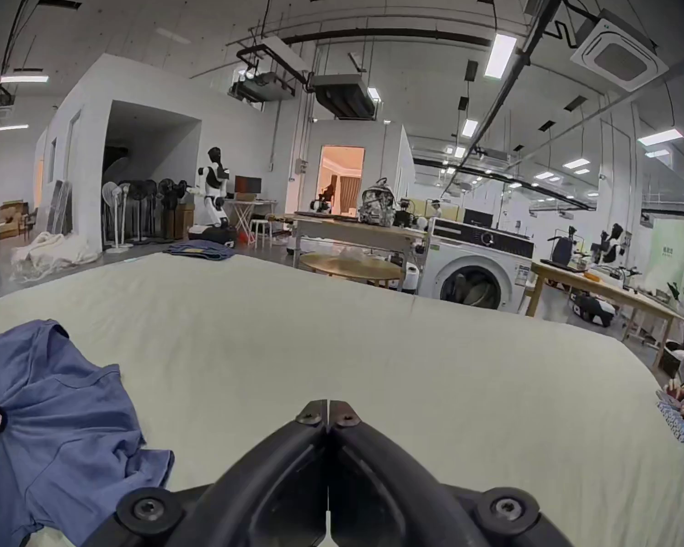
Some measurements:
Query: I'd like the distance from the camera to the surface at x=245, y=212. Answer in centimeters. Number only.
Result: 444.8
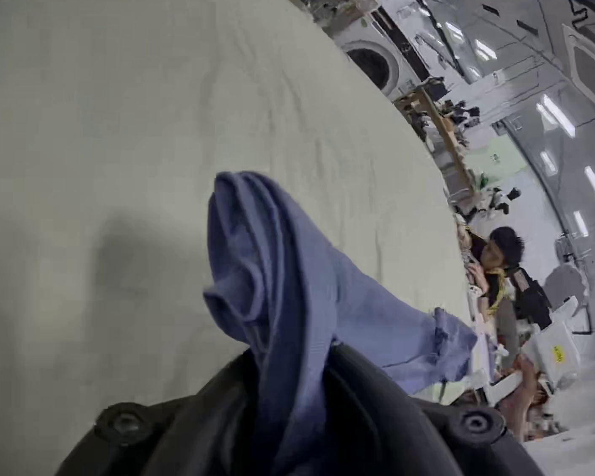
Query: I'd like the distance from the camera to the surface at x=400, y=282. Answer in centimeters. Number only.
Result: 38.6
